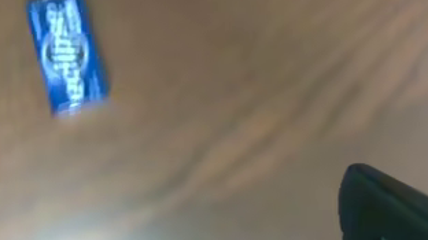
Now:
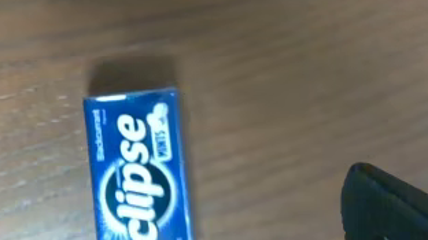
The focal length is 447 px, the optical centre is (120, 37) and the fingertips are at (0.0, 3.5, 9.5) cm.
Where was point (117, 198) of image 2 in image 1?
[52, 59]
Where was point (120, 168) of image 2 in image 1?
[52, 41]
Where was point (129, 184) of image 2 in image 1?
[58, 49]
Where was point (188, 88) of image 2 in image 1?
out of view
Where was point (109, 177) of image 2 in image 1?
[46, 47]
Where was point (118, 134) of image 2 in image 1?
[48, 22]
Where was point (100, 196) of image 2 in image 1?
[42, 60]
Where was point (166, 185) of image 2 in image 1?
[81, 47]
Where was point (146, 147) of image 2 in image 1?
[65, 27]
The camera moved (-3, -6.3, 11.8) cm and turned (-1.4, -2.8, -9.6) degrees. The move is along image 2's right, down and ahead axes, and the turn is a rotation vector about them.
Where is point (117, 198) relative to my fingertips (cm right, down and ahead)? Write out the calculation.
Same point in image 1: (52, 59)
Lens distortion: small
Without the rotation = (52, 59) rotated by (1.4, 2.8, 9.6) degrees = (72, 38)
Shift in y = 38 − 198 = -160 px
Pixels from centre = 38 − 37 = 1 px
Depth = (focal length × move down − pixels from centre × move ahead) / shift = (447 × (-6.3) − 1 × 11.8) / (-160) = (-2816.1 − 11.8) / (-160) = -2827.9 / (-160) = 17.7 cm
Right of the camera = (x − centre x) × depth / focal length = (117 − 120) × 17.7 / 447 = -0.1 cm
Down from the camera = (y − centre y) × depth / focal length = (198 − 37) × 17.7 / 447 = 6.4 cm
From the fingertips = (right, down, depth) − fingertips = (-0.1, 6.4, 17.7) − (0.0, 3.5, 9.5) = (-0.1, 2.9, 8.2) cm
Between the fingers? no
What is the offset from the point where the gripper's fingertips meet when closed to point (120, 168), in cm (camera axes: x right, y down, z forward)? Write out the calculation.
Same point in image 1: (52, 41)
Lens distortion: small
Without the rotation = (52, 41) rotated by (1.4, 2.8, 9.6) degrees = (75, 21)
Shift in y = 21 − 168 = -147 px
Pixels from centre = 21 − 37 = -16 px
Depth = (focal length × move down − pixels from centre × move ahead) / shift = (447 × (-6.3) − (-16) × 11.8) / (-147) = (-2816.1 − (-188.8)) / (-147) = -2627.3 / (-147) = 17.9 cm
Right of the camera = (x − centre x) × depth / focal length = (120 − 120) × 17.9 / 447 = 0.0 cm
Down from the camera = (y − centre y) × depth / focal length = (168 − 37) × 17.9 / 447 = 5.2 cm
From the fingertips = (right, down, depth) − fingertips = (0.0, 5.2, 17.9) − (0.0, 3.5, 9.5) = (0.0, 1.7, 8.4) cm
Between the fingers? no
